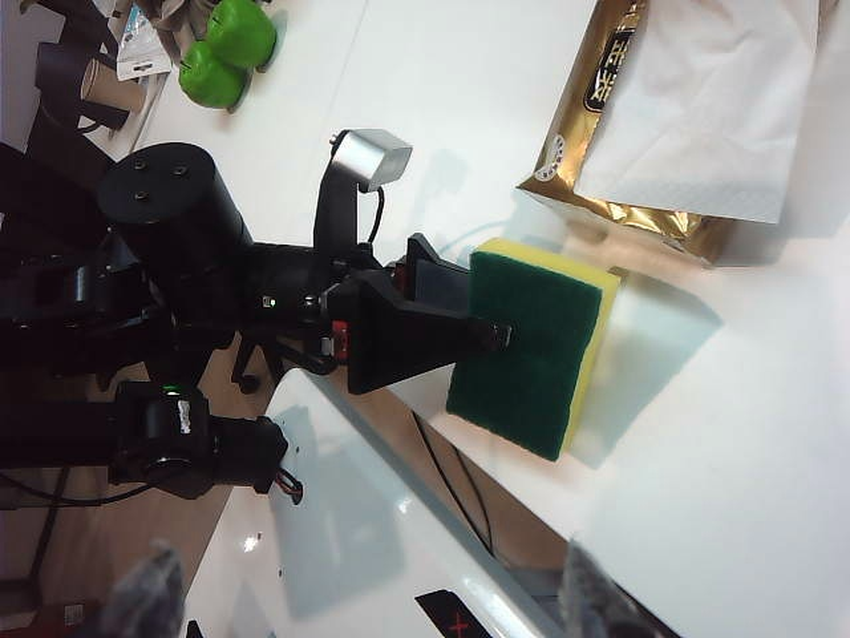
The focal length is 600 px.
- You're trying to reach the sponge. Move left or right? Tell me briefly.
- Easy: right.
- How far should the end effector advance along its axis to be level with the sponge, in cm? Tell me briefly.
- Looks like 20.1 cm.
